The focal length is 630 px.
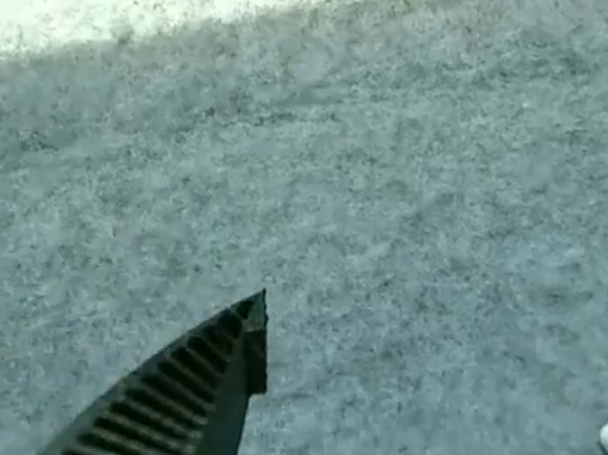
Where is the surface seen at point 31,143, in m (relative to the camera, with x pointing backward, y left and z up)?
(-0.223, 0.096, 0.029)

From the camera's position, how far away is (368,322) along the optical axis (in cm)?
18.5

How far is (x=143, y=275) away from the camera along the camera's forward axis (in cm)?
20.3

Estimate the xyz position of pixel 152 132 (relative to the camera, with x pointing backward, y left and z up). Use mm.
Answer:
(-213, 51, 32)

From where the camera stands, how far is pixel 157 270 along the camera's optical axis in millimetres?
202

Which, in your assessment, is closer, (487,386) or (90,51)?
(487,386)

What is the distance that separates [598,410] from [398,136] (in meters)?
0.09

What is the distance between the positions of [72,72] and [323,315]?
0.412ft

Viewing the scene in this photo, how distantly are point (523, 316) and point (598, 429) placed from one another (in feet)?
0.11

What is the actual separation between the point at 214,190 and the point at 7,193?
76 millimetres

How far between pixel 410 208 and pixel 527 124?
0.137ft

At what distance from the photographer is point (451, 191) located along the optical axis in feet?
0.61

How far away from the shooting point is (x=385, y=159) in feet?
0.64

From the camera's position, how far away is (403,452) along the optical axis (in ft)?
0.58

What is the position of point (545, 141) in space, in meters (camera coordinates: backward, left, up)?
(-0.185, -0.070, 0.025)

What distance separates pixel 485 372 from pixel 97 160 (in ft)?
0.46

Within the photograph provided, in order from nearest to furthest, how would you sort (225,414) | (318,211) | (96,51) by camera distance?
(225,414), (318,211), (96,51)

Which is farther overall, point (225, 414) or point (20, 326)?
point (20, 326)

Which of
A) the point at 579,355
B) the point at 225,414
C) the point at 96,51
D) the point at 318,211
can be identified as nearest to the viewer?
the point at 225,414

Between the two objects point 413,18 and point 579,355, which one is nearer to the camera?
point 579,355

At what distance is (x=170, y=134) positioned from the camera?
0.21 metres

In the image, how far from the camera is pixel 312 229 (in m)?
0.19

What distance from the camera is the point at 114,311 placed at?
0.20 m
